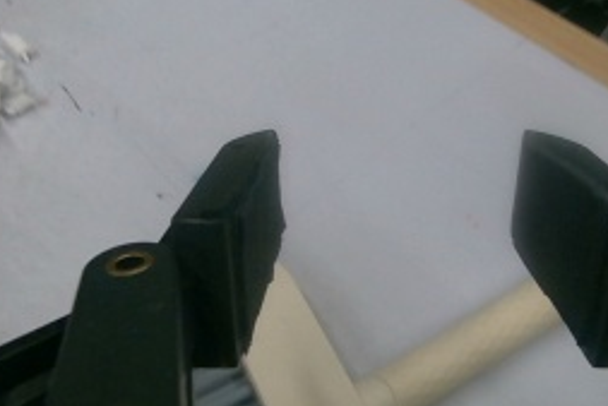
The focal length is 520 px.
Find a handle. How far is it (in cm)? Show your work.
Pixel: (462, 347)
Opposite edges: (445, 333), (472, 378)
Size in pixels = sqrt((472 - 445)^2 + (378 - 333)^2) = 52 px
Physical size: about 2.1 cm
Distance from the camera = focal length * physical size / size in pixels = 520 * 2.1 / 52 = 21.0 cm
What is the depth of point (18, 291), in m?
0.204
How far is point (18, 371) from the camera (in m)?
0.062
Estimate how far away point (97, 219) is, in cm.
23.2
